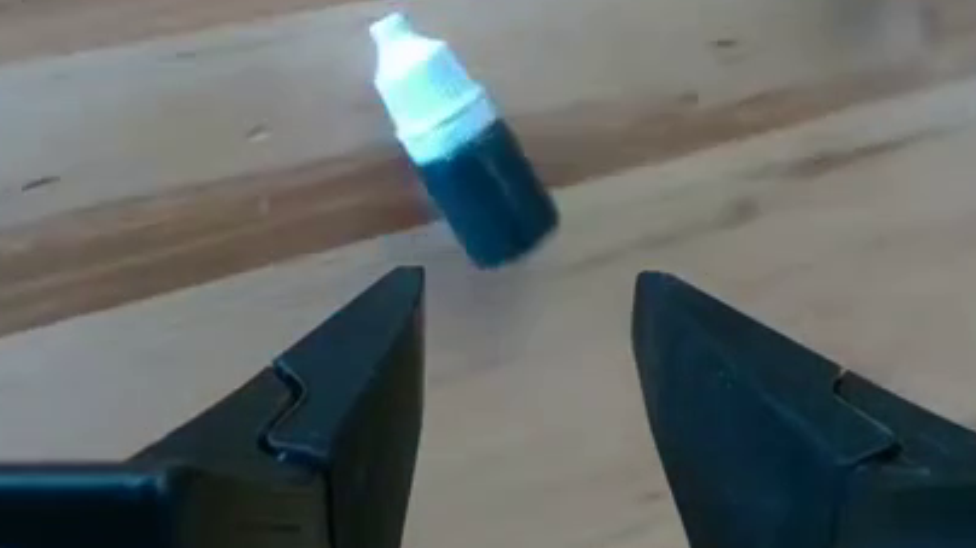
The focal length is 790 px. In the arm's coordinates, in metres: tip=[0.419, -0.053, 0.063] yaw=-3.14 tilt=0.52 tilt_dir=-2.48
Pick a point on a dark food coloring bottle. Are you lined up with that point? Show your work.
Dark food coloring bottle: at (491, 194)
Going straight down, the gripper lands at: (420, 259)
Error right in the picture ≈ 0.008 m
Error up in the picture ≈ 0.014 m
Picture right, in the arm's axes = (cos(yaw), sin(yaw)) = (cos(-3.14), sin(-3.14)) = (-1.000, -0.002)
Picture up, in the arm's axes = (-sin(yaw), cos(yaw)) = (0.002, -1.000)
Move = error right × picture right + error up × picture up = 0.008 × (-1.000, -0.002) + 0.014 × (0.002, -1.000) = (-0.008, -0.014) m
New position = tip + move = (0.419, -0.053) + (-0.008, -0.014) = (0.411, -0.067) m
Length of the move = √((-0.008)² + (-0.014)²) = 0.016 m
Lined up (within 0.02 m)? 0.016 < 0.02, so yes
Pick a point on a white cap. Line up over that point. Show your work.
White cap: at (436, 102)
Going straight down, the gripper lands at: (420, 259)
Error right in the picture ≈ -0.002 m
Error up in the picture ≈ 0.030 m
Picture right, in the arm's axes = (cos(yaw), sin(yaw)) = (cos(-3.14), sin(-3.14)) = (-1.000, -0.002)
Picture up, in the arm's axes = (-sin(yaw), cos(yaw)) = (0.002, -1.000)
Move = error right × picture right + error up × picture up = -0.002 × (-1.000, -0.002) + 0.030 × (0.002, -1.000) = (0.002, -0.030) m
New position = tip + move = (0.419, -0.053) + (0.002, -0.030) = (0.421, -0.083) m
Length of the move = √(0.002² + (-0.030)²) = 0.030 m
Lined up to begin with (within 0.02 m)? 0.030 ≥ 0.02, so no
